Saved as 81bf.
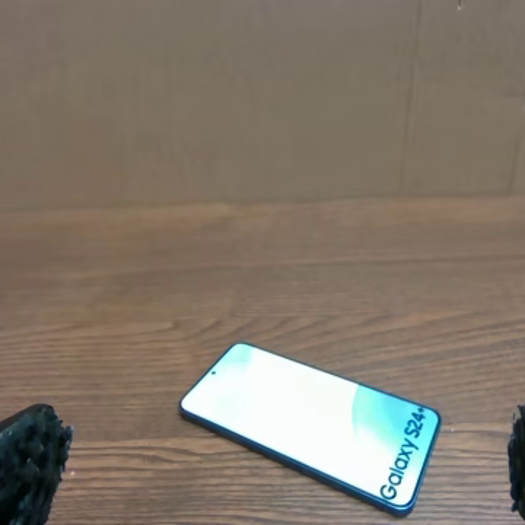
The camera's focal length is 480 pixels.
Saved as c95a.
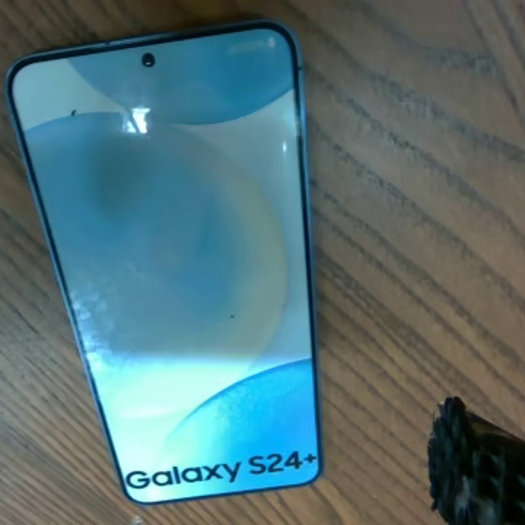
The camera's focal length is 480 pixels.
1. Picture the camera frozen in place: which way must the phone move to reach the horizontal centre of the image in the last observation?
right
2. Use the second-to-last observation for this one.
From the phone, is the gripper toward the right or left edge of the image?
left
